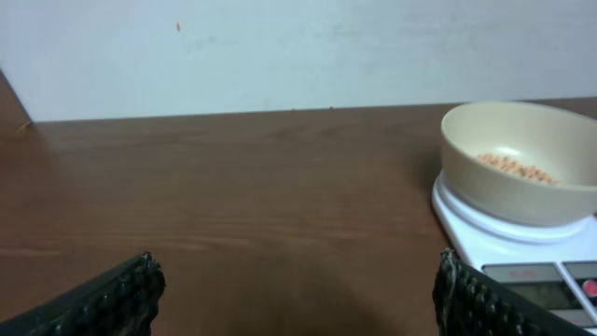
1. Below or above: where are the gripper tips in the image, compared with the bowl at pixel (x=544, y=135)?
Below.
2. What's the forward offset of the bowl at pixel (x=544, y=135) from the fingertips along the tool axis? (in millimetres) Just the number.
256
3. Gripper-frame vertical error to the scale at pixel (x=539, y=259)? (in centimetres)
12.2 down
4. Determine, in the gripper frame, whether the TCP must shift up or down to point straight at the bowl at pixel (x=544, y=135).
down
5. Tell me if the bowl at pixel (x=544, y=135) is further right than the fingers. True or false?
True.
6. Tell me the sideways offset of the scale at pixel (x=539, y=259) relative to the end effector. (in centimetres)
21.7 right
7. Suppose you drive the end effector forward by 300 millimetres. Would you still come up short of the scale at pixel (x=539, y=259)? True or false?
False.
